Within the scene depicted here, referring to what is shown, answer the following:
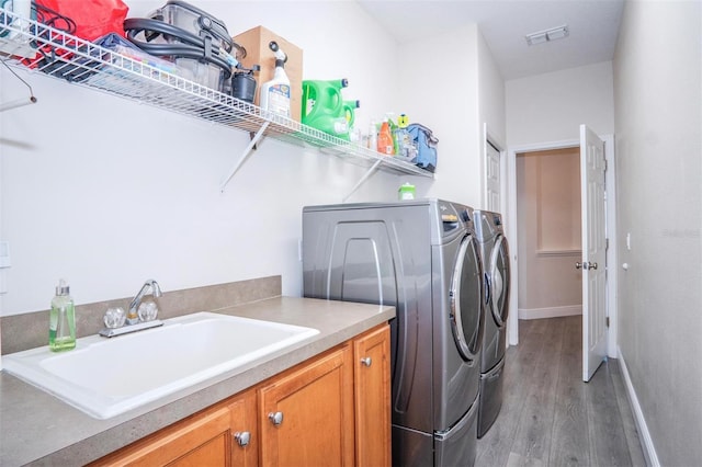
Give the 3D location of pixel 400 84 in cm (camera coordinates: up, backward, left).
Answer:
(126, -327, -42)

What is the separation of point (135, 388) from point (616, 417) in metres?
2.77

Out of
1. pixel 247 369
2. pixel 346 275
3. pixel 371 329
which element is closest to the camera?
pixel 247 369

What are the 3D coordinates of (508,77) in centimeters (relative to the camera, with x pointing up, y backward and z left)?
(164, -404, -165)

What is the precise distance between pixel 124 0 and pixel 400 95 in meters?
2.34

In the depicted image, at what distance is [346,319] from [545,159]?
5124mm

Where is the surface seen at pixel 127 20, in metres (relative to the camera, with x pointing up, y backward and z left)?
(0.60, -1.08, 0.63)

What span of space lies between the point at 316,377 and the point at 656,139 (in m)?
1.90

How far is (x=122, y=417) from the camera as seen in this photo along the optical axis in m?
0.67

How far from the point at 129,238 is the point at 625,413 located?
3.02 m

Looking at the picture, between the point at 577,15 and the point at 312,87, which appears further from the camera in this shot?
the point at 577,15

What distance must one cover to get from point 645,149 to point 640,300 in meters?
0.93

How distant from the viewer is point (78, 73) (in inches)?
42.7

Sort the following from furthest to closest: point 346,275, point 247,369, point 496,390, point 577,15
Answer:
point 577,15
point 496,390
point 346,275
point 247,369

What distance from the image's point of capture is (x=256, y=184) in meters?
1.80

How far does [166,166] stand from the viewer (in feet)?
4.62

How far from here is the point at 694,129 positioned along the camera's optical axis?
125 centimetres

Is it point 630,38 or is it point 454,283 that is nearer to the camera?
point 454,283

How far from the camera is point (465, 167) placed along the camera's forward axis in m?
2.96

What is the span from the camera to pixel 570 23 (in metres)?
2.99

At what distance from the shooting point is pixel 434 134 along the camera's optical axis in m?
3.08

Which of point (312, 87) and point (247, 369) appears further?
point (312, 87)

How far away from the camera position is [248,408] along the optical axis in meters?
0.92
